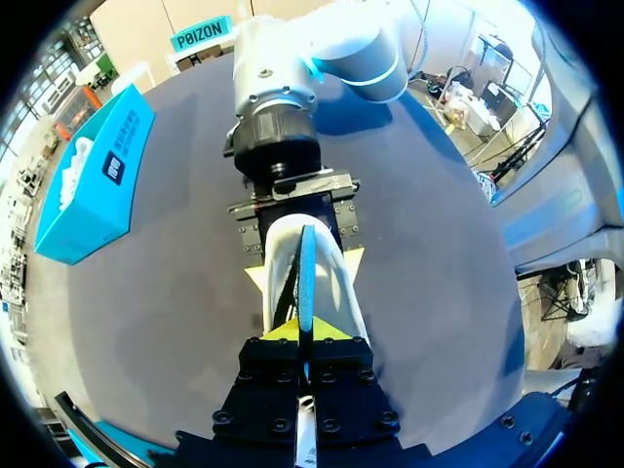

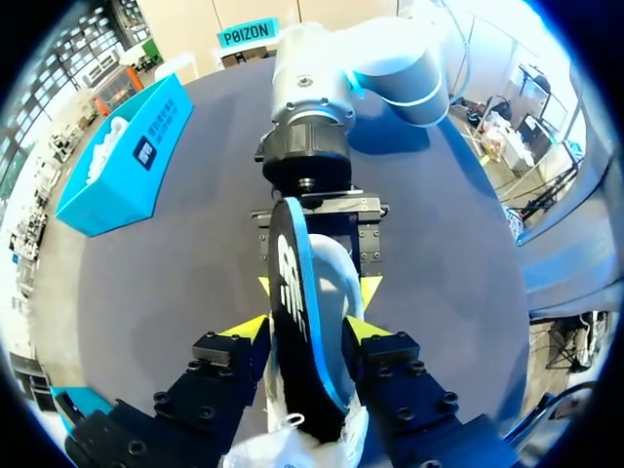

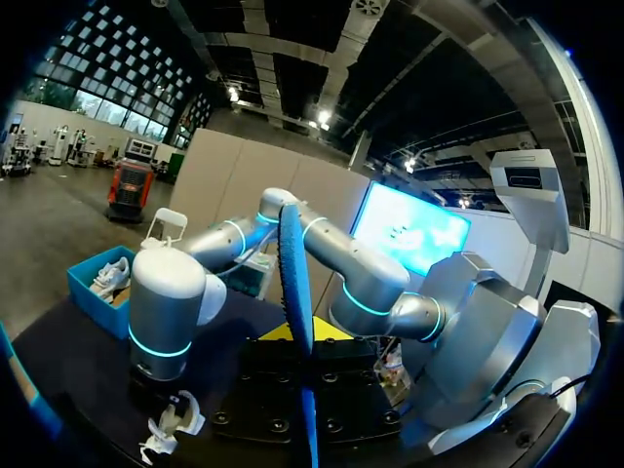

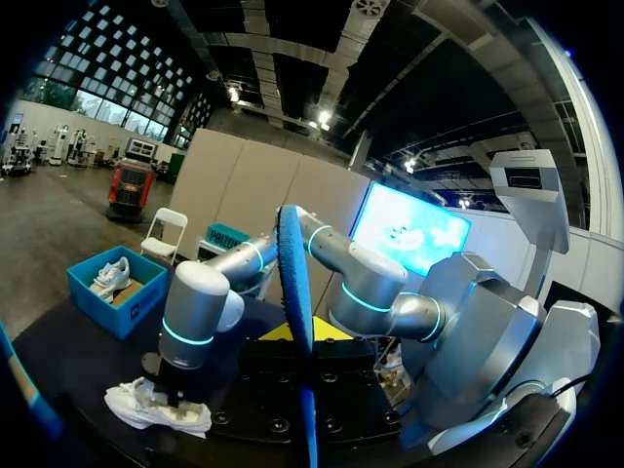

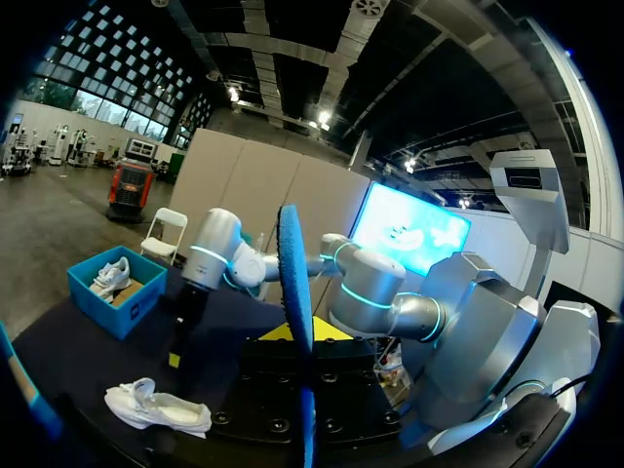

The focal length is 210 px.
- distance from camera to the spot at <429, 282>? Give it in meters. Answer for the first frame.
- Around 0.232 metres.
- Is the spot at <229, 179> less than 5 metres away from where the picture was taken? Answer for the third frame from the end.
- Yes.
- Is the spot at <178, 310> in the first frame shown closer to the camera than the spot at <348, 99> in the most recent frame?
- Yes.
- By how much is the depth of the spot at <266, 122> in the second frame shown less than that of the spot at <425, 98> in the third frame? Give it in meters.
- 2.991 metres.
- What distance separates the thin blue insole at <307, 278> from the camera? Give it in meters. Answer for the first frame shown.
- Around 0.102 metres.
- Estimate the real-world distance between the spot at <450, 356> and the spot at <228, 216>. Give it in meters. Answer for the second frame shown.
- Around 0.361 metres.
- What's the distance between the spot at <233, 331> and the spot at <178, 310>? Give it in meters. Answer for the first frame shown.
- Around 0.088 metres.
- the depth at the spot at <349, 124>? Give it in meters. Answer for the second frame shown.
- Around 0.196 metres.
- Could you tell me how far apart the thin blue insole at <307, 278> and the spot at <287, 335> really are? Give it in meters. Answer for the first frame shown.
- Around 0.031 metres.
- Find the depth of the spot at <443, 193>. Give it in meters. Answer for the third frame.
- Around 6.514 metres.
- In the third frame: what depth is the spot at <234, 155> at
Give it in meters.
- Around 2.290 metres.
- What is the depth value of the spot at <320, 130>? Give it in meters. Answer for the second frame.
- Around 0.126 metres.
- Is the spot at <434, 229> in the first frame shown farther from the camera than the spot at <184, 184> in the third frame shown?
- No.
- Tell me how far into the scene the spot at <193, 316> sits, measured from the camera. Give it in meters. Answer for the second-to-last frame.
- Around 0.260 metres.
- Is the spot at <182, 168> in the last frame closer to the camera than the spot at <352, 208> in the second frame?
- No.
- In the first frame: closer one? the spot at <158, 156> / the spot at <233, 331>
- The spot at <233, 331>.
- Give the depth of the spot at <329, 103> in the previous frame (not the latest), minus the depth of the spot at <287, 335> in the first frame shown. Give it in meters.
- 4.722 metres.
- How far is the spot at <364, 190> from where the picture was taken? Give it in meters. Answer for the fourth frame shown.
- Around 2.190 metres.
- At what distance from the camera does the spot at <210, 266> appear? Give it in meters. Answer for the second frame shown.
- Around 0.255 metres.
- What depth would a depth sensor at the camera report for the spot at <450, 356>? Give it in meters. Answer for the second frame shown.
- Around 0.183 metres.
